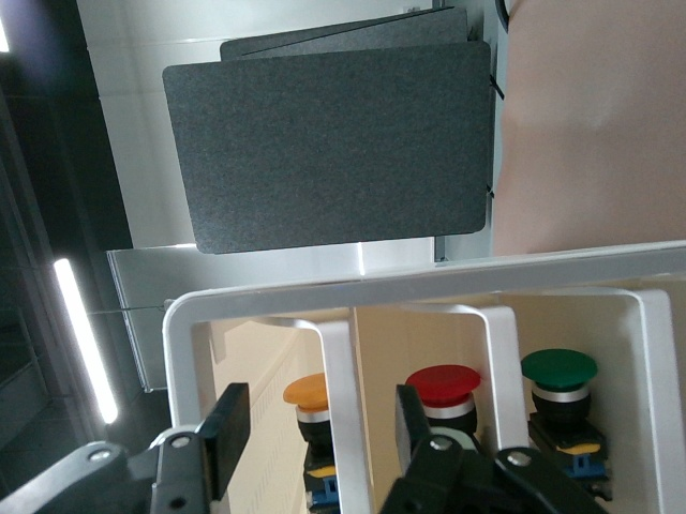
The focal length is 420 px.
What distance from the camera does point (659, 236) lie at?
28.6cm

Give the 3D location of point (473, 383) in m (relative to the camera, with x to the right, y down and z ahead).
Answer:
(0.062, 0.060, 0.203)

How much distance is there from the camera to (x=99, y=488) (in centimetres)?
10.0

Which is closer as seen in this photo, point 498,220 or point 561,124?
point 561,124

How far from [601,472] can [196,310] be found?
0.22 m

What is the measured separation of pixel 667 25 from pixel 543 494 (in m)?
0.32

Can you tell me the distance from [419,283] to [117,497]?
0.392 feet

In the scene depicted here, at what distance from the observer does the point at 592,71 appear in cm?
34.9

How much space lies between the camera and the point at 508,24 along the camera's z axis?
511mm

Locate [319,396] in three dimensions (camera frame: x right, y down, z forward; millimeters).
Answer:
(-14, 70, 216)

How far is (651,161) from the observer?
0.952 feet

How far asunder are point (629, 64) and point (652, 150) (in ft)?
0.23

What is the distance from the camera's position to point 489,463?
114 mm

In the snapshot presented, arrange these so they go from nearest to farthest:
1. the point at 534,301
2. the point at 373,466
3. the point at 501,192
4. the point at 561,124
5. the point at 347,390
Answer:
the point at 347,390 → the point at 373,466 → the point at 534,301 → the point at 561,124 → the point at 501,192

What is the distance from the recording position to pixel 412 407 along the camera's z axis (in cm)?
13.9

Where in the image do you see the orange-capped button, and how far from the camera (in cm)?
(309,401), 21.6 cm

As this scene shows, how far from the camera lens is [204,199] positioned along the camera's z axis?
8.386ft

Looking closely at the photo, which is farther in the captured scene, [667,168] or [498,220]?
[498,220]
